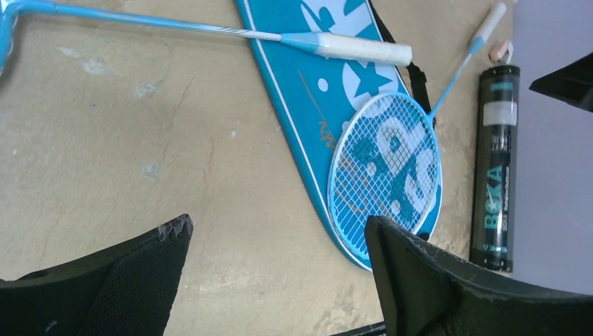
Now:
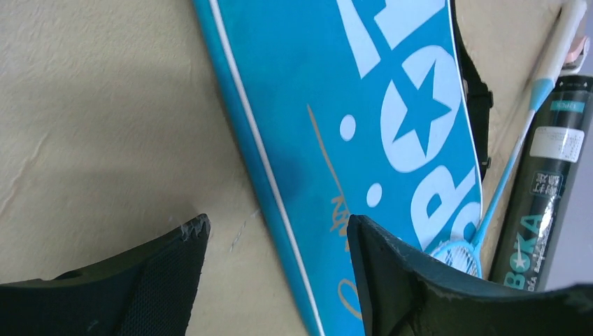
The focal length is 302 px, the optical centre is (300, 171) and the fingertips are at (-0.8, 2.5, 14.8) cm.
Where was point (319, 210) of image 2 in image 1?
[312, 127]
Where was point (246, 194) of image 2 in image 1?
[273, 117]
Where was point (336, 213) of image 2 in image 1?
[323, 131]
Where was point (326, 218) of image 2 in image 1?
[317, 132]
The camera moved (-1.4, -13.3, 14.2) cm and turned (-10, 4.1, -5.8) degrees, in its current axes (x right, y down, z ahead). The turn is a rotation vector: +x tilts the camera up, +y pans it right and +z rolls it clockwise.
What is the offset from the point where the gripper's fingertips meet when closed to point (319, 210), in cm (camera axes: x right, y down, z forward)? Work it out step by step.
In image 1: (312, 127)
Lens distortion: small
Without the rotation = (312, 127) rotated by (10, -4.1, 5.8) degrees = (298, 72)
Disparity in y = 72 - 210 = -138 px
Pixels from centre = 72 - 171 = -99 px
Depth = (focal length * move down - pixels from centre * move ahead) / disparity = (302 * (-13.3) - (-99) * 14.2) / (-138) = (-4016.6 - (-1405.8)) / (-138) = -2610.8 / (-138) = 18.9 cm
Right of the camera = (x - centre x) * depth / focal length = (319 - 300) * 18.9 / 302 = 1.2 cm
Down from the camera = (y - centre y) * depth / focal length = (210 - 171) * 18.9 / 302 = 2.4 cm
Offset = (right, down, depth) - fingertips = (1.2, 2.4, 18.9) - (-0.8, 2.5, 14.8) = (2.0, -0.1, 4.1) cm
Between the fingers? no
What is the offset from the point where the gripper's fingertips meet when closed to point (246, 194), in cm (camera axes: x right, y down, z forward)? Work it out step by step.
In image 1: (273, 117)
Lens distortion: small
Without the rotation = (273, 117) rotated by (10, -4.1, 5.8) degrees = (258, 56)
Disparity in y = 56 - 194 = -138 px
Pixels from centre = 56 - 171 = -115 px
Depth = (focal length * move down - pixels from centre * move ahead) / disparity = (302 * (-13.3) - (-115) * 14.2) / (-138) = (-4016.6 - (-1633)) / (-138) = -2383.6 / (-138) = 17.3 cm
Right of the camera = (x - centre x) * depth / focal length = (246 - 300) * 17.3 / 302 = -3.1 cm
Down from the camera = (y - centre y) * depth / focal length = (194 - 171) * 17.3 / 302 = 1.3 cm
Offset = (right, down, depth) - fingertips = (-3.1, 1.3, 17.3) - (-0.8, 2.5, 14.8) = (-2.3, -1.2, 2.5) cm
Between the fingers? no
